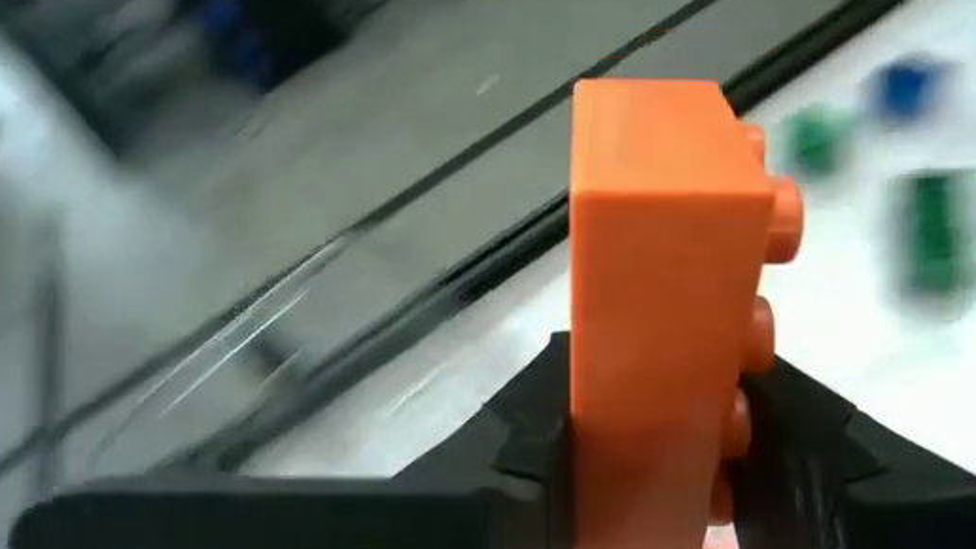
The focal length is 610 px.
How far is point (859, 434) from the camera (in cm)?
6.7
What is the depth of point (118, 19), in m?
2.686
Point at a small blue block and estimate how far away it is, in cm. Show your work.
Pixel: (905, 84)
Edges: (908, 59), (908, 120)
Apparent size = 120 − 59 = 61 px
Actual size ≈ 3.9 cm
Depth = focal length × actual size / apparent size = 610 × 3.9 / 61 = 39.0 cm
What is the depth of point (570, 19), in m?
2.303
